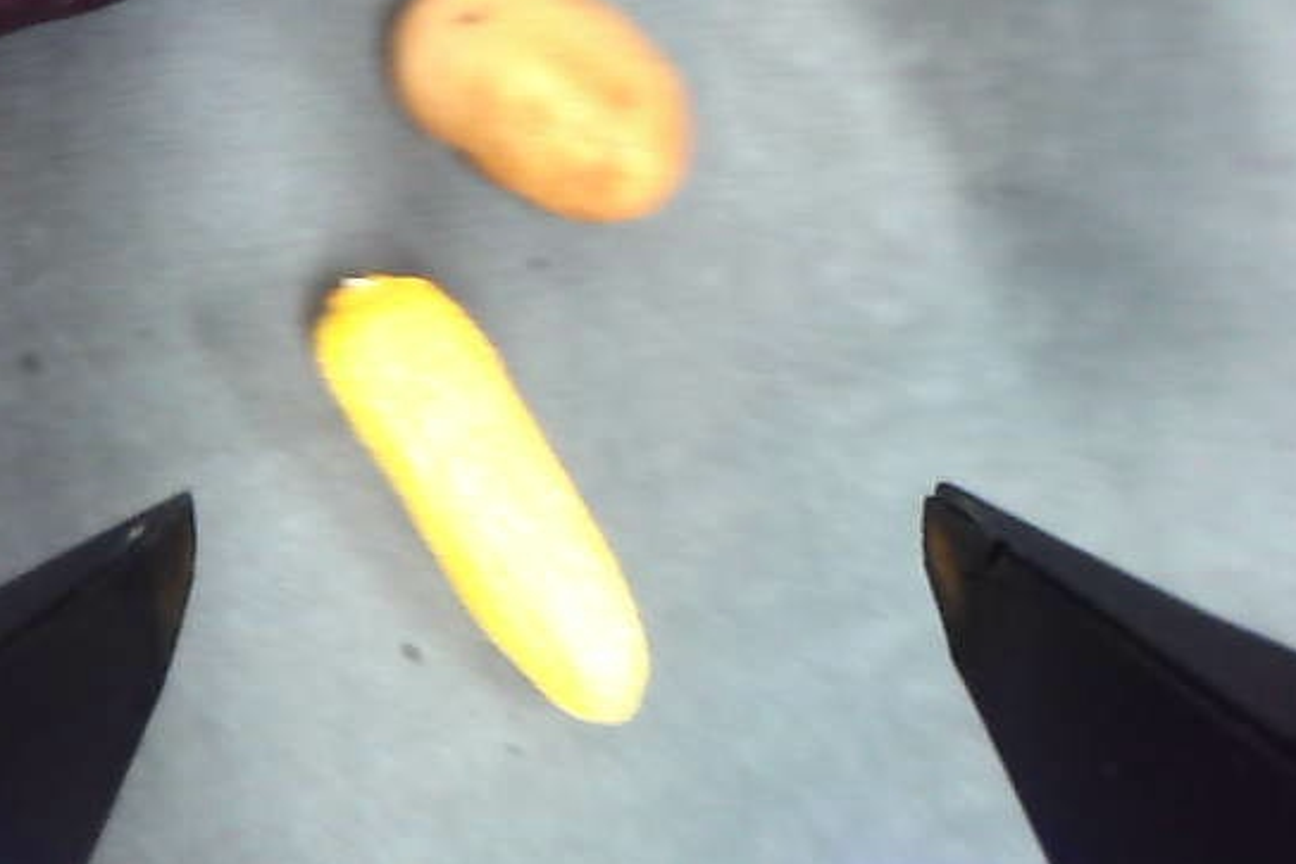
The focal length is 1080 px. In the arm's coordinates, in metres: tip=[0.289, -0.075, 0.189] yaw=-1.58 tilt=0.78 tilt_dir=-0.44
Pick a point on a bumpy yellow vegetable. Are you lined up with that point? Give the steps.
Bumpy yellow vegetable: pixel (427, 393)
Going straight down, the gripper lands at: (309, 613)
Error right in the image ≈ 0.019 m
Error up in the image ≈ 0.051 m
Image right, in the arm's axes = (cos(yaw), sin(yaw)) = (cos(-1.58), sin(-1.58)) = (-0.009, -1.000)
Image up, in the arm's axes = (-sin(yaw), cos(yaw)) = (1.000, -0.009)
Move = error right · image right + error up · image up = 0.019 · (-0.009, -1.000) + 0.051 · (1.000, -0.009) = (0.051, -0.019) m
New position = tip + move = (0.289, -0.075) + (0.051, -0.019) = (0.340, -0.094) m
Length of the move = √(0.051² + (-0.019)²) = 0.054 m
Lined up (within 0.02 m)? 0.054 ≥ 0.02, so no
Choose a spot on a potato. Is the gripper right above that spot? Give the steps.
Potato: pixel (522, 67)
Going straight down, the gripper lands at: (309, 613)
Error right in the image ≈ 0.040 m
Error up in the image ≈ 0.143 m
Image right, in the arm's axes = (cos(yaw), sin(yaw)) = (cos(-1.58), sin(-1.58)) = (-0.009, -1.000)
Image up, in the arm's axes = (-sin(yaw), cos(yaw)) = (1.000, -0.009)
Move = error right · image right + error up · image up = 0.040 · (-0.009, -1.000) + 0.143 · (1.000, -0.009) = (0.143, -0.041) m
New position = tip + move = (0.289, -0.075) + (0.143, -0.041) = (0.432, -0.116) m
Length of the move = √(0.143² + (-0.041)²) = 0.149 m
Lined up (within 0.02 m)? 0.149 ≥ 0.02, so no
